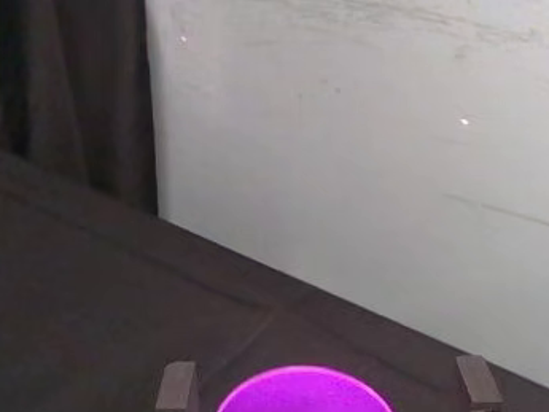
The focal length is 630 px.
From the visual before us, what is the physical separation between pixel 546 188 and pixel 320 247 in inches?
12.08

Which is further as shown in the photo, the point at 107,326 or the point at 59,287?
the point at 59,287

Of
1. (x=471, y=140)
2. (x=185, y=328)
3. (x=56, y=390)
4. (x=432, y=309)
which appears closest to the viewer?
(x=56, y=390)

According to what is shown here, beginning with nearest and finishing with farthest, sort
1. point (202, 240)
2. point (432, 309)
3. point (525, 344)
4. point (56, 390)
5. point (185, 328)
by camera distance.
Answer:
point (56, 390), point (185, 328), point (202, 240), point (525, 344), point (432, 309)

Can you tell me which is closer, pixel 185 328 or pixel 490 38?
pixel 185 328

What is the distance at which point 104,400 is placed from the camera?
1.192ft

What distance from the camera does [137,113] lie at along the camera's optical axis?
85.3 cm

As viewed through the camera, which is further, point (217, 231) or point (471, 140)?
point (217, 231)

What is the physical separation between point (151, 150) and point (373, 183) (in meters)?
0.332

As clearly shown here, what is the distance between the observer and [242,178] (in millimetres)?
873

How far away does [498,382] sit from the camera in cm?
37.7

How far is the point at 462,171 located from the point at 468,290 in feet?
0.475

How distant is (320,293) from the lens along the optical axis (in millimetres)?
456

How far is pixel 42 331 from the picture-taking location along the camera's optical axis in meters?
0.415

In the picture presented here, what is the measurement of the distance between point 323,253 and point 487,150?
27.3cm

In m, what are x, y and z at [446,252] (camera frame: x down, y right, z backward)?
(0.053, 0.197, -0.718)

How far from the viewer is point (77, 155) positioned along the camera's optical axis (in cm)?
87.5

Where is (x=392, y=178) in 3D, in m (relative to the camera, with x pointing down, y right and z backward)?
(-0.032, 0.137, -0.728)

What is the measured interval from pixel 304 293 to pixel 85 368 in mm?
158

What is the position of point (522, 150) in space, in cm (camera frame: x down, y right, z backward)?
(-5.6, 24.9, -62.2)

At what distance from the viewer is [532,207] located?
0.638 metres

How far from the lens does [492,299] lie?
0.704 m

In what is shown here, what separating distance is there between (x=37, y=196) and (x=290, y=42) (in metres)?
0.343
